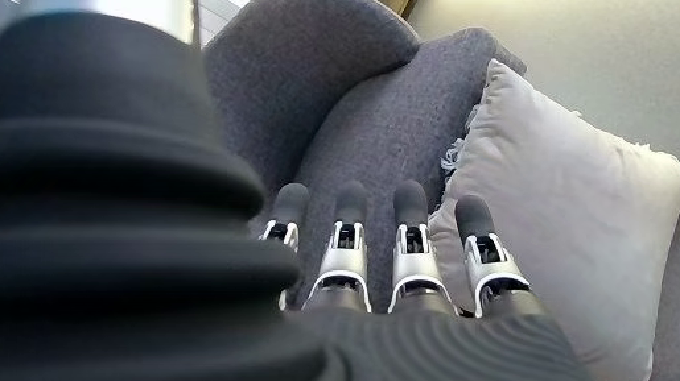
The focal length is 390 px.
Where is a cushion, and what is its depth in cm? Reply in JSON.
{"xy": [568, 212], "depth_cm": 56.0}
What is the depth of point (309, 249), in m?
0.797
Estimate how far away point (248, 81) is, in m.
1.052
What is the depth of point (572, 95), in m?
0.947
